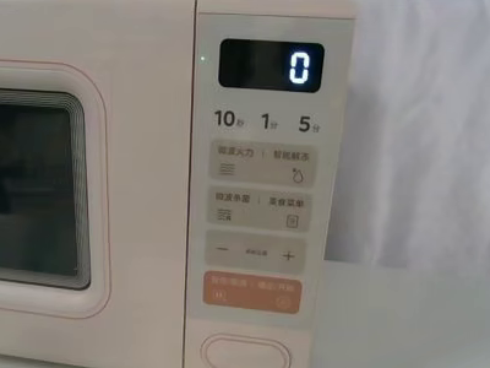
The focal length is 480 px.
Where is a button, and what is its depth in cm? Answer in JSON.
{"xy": [245, 356], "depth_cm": 30.3}
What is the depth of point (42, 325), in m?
0.328
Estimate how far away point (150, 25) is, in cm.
24.6
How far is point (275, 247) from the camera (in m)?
0.274
